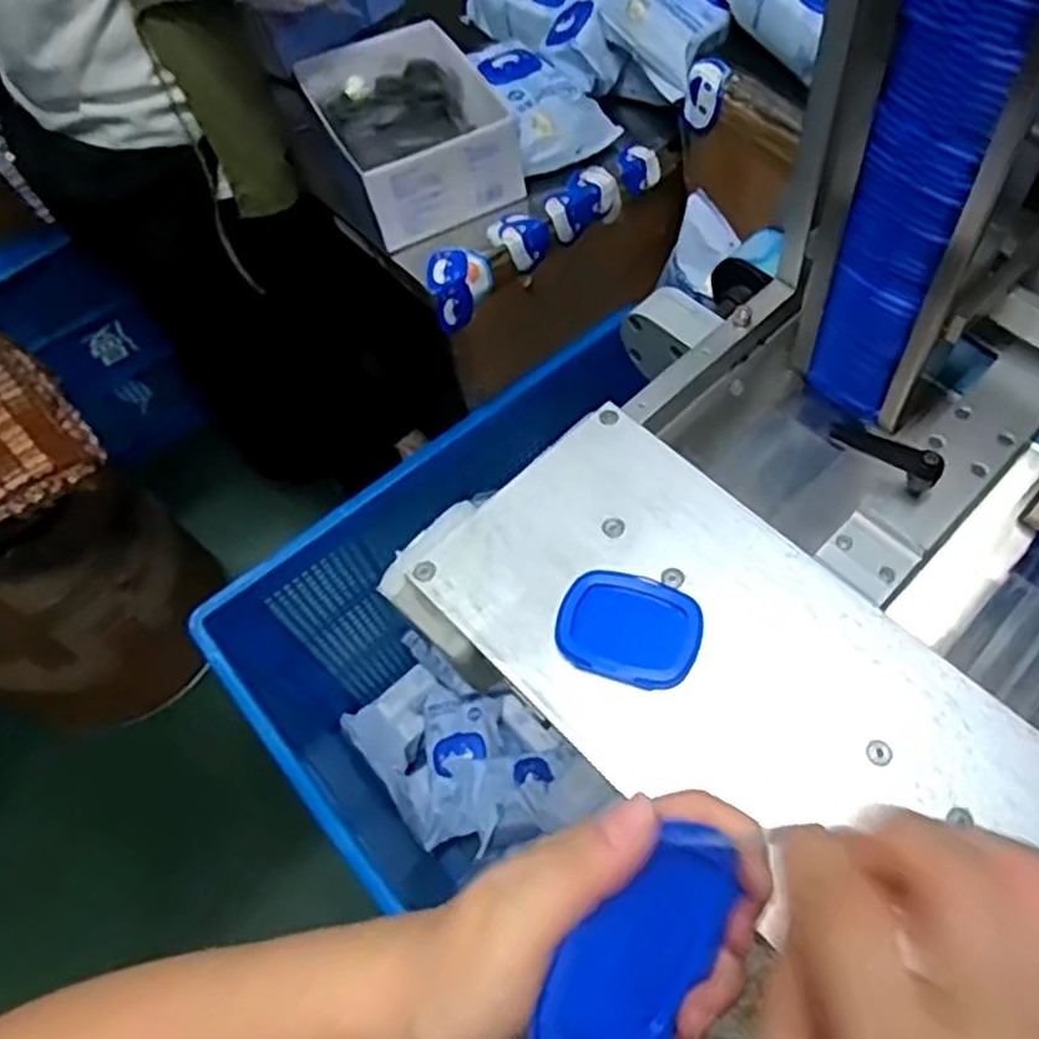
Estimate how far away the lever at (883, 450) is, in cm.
49.8
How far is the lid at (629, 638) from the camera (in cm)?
46.4
